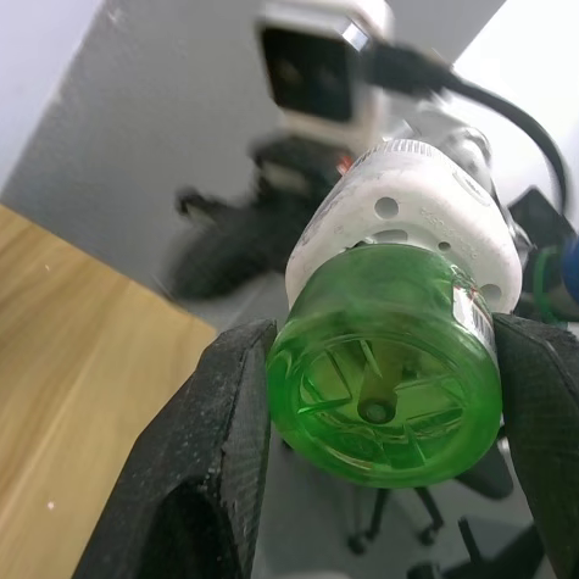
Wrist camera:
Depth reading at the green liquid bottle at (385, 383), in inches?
3 inches
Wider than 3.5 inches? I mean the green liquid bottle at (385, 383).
no
